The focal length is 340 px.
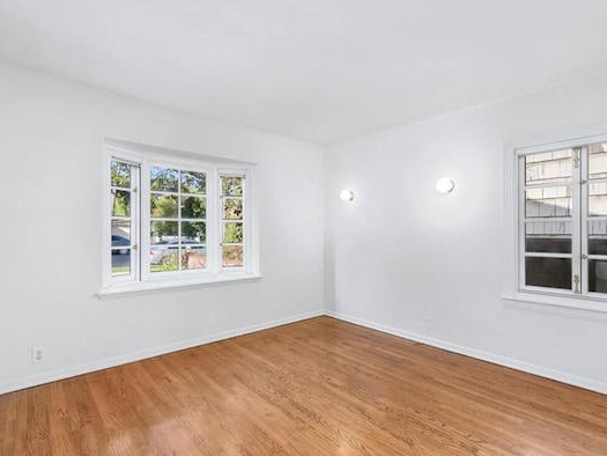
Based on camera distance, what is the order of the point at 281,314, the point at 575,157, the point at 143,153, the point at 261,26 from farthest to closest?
the point at 281,314 → the point at 143,153 → the point at 575,157 → the point at 261,26

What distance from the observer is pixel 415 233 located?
3860mm

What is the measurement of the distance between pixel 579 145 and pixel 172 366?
13.3ft

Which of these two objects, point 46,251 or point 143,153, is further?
point 143,153

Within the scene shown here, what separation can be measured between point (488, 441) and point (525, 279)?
1.67 metres

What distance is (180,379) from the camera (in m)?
2.95

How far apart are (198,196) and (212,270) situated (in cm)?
91

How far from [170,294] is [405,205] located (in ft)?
9.14

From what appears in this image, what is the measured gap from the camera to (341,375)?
2.97 meters

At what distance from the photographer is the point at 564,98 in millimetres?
2767

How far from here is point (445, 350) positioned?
3525 mm

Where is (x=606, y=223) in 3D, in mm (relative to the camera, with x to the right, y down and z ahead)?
(2453, -32, 2630)

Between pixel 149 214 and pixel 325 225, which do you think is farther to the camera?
pixel 325 225

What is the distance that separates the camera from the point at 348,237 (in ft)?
15.4

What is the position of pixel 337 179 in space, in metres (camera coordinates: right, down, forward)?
(0.49, -0.69, 4.87)

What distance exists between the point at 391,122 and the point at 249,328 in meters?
3.00

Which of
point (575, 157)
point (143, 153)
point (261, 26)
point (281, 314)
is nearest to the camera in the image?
point (261, 26)

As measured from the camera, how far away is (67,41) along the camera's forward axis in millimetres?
2393

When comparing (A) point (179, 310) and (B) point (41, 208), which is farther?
(A) point (179, 310)

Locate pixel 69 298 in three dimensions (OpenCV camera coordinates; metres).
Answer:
(-2.00, 0.60, 3.02)

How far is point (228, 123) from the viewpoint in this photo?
408 centimetres

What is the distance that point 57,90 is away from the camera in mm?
2973

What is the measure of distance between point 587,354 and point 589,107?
199cm
